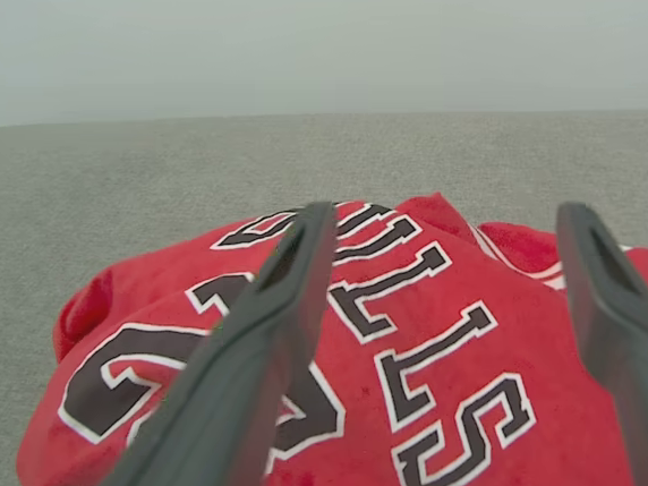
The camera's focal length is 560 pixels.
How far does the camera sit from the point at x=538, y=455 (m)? Measured from the camera, the point at x=538, y=455 is 0.207 meters away.
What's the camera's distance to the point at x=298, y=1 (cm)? From the lens, the point at x=298, y=1 is about 62.1 centimeters away.
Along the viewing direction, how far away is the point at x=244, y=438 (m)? From the viewpoint of this photo, the point at x=244, y=438 is 0.072 meters away.
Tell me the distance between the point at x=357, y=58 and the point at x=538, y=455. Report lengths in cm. The estimated distance from the point at x=538, y=455 to the point at x=357, y=58 is 53.0 centimeters.
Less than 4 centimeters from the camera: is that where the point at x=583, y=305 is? No
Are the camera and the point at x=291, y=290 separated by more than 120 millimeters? No
